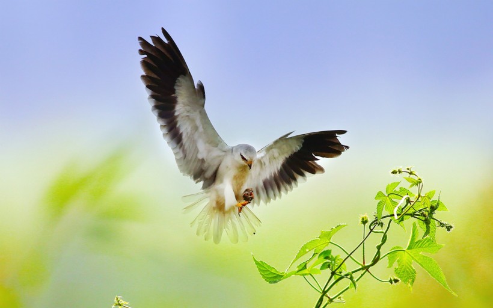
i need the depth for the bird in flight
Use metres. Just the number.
2.21
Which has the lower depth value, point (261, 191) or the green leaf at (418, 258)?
green leaf at (418, 258)
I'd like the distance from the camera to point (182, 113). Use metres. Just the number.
2.18
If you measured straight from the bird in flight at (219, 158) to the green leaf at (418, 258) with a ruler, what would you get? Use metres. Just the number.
1.11
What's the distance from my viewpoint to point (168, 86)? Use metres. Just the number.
2.16
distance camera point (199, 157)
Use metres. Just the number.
2.22
